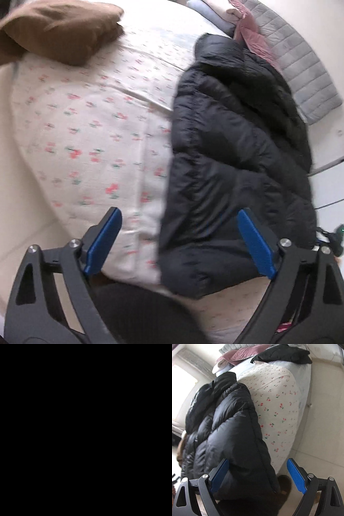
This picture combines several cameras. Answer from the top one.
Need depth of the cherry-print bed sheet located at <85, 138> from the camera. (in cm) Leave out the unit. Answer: 19.1
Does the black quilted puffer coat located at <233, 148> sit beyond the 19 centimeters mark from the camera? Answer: yes
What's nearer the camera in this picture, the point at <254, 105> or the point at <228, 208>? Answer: point at <228, 208>
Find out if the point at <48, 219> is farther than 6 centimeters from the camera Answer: yes
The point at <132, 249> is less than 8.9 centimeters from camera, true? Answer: no
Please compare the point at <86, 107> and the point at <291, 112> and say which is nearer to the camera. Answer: point at <86, 107>
